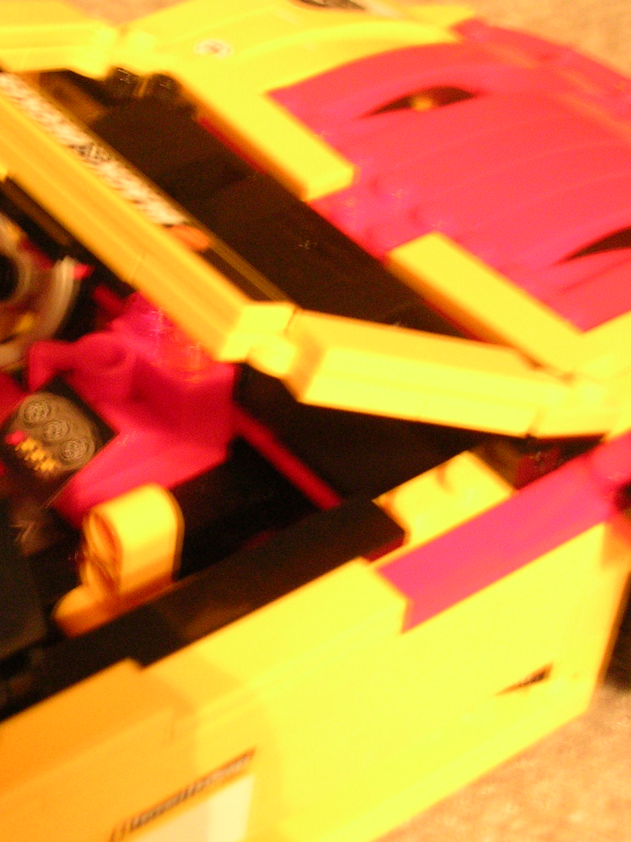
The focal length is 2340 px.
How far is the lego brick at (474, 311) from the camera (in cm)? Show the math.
Endpoints: (402, 244), (574, 366)
Actual span: about 2.7 cm
Apparent span = sqrt((574 - 402)^2 + (366 - 244)^2) = 211 px
Depth = focal length * actual span / apparent span = 2340 * 2.7 / 211 = 29.9 cm
